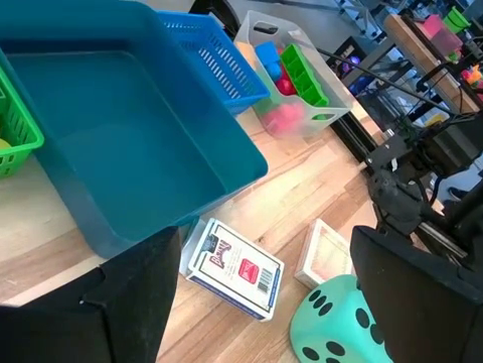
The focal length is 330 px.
> Left or right of the gripper: the large blue bin located at (149, 154)? Use a full sentence.
With respect to the fingers, the large blue bin located at (149, 154) is located on the left.
> fingertips to the large blue bin located at (149, 154), forward component along the tool axis only? In mm, please. Use a full sentence.
The large blue bin located at (149, 154) lies ahead of the gripper tips, along the gripper axis, by 252 millimetres.
